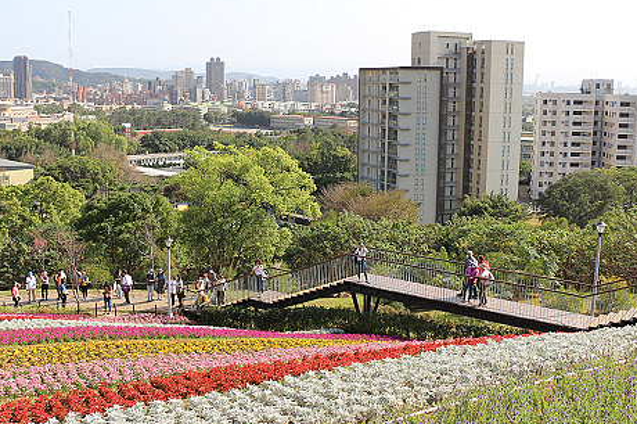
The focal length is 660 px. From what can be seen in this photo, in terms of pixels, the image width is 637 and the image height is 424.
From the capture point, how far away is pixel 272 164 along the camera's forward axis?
115ft

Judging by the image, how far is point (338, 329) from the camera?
2130 centimetres

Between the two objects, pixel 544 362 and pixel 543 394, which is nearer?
pixel 543 394

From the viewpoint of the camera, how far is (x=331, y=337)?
18622 mm

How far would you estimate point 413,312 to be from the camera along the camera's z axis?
2502 centimetres

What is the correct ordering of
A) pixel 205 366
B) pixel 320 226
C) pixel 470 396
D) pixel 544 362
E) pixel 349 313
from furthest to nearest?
pixel 320 226 > pixel 349 313 > pixel 205 366 > pixel 544 362 > pixel 470 396

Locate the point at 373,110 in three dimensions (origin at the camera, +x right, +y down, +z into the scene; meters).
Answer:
(6.26, -11.67, 76.20)

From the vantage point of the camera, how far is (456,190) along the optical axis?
253 feet

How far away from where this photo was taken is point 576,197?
69.1 metres

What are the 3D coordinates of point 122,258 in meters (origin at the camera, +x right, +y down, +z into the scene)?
(-11.10, 2.63, 37.15)

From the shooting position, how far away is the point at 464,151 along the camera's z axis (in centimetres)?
7543

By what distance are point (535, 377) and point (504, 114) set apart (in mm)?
65604

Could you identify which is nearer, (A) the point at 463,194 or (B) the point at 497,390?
(B) the point at 497,390

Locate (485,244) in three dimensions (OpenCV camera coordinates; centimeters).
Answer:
(778, 152, 3107)

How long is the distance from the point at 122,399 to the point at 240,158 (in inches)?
931

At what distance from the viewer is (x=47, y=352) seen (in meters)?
15.6

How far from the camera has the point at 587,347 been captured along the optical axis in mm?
11435

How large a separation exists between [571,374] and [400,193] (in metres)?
47.3

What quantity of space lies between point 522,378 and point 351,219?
83.7 ft

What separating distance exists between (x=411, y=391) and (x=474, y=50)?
223 ft

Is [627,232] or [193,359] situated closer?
[193,359]

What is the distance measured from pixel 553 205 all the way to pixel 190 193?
50496 mm

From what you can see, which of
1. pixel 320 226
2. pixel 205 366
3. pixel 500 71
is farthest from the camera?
pixel 500 71
